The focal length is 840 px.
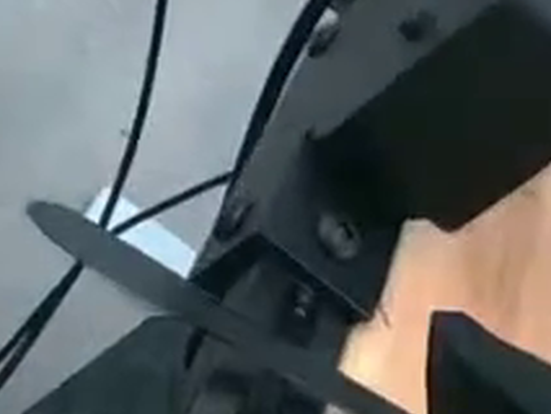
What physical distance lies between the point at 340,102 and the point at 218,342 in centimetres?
4.5

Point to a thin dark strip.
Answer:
(130, 267)

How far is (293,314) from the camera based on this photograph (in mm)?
133

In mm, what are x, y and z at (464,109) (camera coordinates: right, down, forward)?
(27, -14, 126)

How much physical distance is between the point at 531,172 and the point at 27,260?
855 millimetres

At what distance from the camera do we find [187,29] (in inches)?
48.65

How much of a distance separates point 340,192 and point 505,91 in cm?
3.4

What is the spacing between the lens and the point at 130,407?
2.97 inches

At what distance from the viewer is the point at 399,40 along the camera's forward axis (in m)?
0.14

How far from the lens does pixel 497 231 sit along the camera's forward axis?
178 mm

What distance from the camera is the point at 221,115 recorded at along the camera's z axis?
1197mm

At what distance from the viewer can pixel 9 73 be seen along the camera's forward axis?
3.367 ft

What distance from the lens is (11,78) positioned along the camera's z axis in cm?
102.4

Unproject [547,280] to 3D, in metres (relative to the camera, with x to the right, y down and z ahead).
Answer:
(0.056, 0.015, 0.180)
